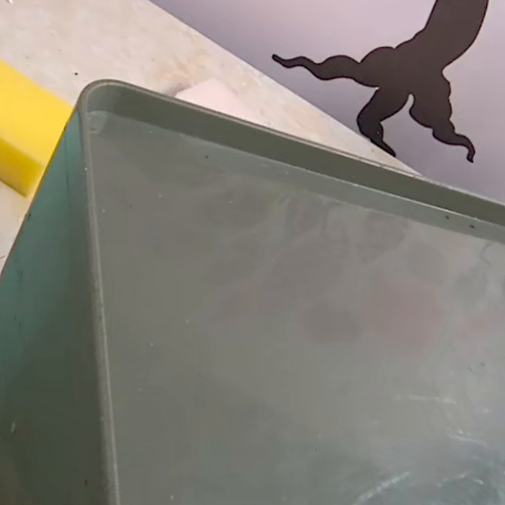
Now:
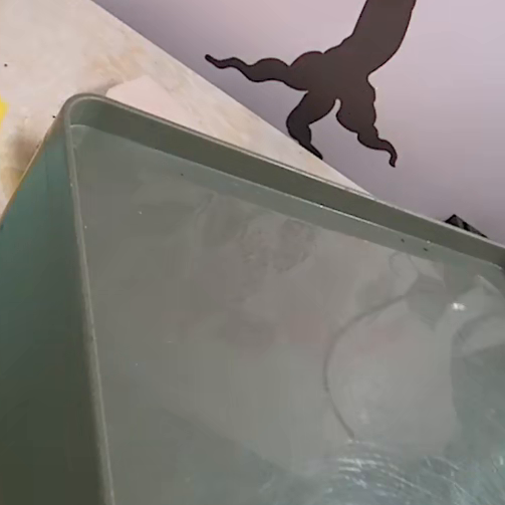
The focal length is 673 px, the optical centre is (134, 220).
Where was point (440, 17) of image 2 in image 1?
out of view
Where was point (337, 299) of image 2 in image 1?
[417, 301]
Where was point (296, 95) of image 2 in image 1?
[367, 92]
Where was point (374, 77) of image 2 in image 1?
[449, 71]
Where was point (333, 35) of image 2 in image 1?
[405, 29]
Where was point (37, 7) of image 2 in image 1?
[105, 15]
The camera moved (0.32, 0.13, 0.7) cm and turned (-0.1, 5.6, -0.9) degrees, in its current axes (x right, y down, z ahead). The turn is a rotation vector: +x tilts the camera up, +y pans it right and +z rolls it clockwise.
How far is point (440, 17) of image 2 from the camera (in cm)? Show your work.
Match in image 1: out of view, so can't triangulate
Depth ≈ 71.0 cm
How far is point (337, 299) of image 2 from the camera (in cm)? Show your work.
Match in image 1: (417, 301)
Lens distortion: small
Corrected for the turn = (417, 301) rotated by (0.1, -5.6, 0.9) degrees = (341, 301)
Disparity in x = 341 − 337 = 4 px, too small to triangulate
Depth ≈ 19.3 cm
